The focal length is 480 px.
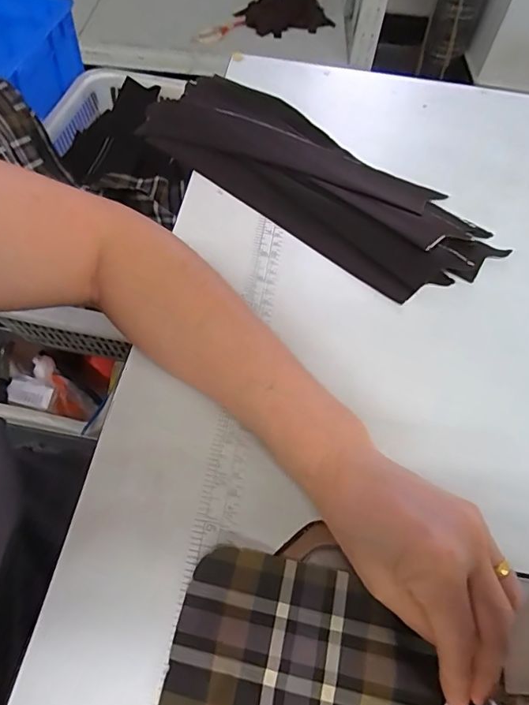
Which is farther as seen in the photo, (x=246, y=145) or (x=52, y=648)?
(x=246, y=145)

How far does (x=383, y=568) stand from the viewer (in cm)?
22.2

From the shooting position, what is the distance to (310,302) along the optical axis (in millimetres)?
350

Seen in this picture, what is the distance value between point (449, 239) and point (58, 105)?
2.105 ft

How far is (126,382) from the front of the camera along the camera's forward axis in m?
0.309

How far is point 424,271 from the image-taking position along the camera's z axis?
1.202ft

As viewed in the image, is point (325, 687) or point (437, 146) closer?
point (325, 687)

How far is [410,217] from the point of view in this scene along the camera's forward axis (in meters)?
0.391

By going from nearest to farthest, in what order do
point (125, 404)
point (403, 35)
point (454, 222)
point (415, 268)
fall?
point (125, 404)
point (415, 268)
point (454, 222)
point (403, 35)

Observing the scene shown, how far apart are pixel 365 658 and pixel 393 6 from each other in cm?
249.1

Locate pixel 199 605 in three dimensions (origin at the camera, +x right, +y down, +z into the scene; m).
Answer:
(-0.033, 0.127, 0.245)

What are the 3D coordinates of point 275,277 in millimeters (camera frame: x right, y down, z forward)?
(8, -57, 362)

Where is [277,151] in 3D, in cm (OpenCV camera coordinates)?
(1.2, -18.1, 42.4)

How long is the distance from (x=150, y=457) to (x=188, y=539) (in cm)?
5.2

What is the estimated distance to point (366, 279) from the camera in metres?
0.366

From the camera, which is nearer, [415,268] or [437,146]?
[415,268]

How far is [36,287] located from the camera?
27.4 centimetres

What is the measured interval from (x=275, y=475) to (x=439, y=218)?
26.1cm

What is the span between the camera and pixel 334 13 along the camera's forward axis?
5.895 ft

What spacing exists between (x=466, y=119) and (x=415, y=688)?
494mm

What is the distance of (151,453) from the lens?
286 millimetres

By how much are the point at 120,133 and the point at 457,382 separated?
648mm

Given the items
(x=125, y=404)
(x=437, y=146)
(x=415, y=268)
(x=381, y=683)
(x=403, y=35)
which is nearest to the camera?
(x=381, y=683)
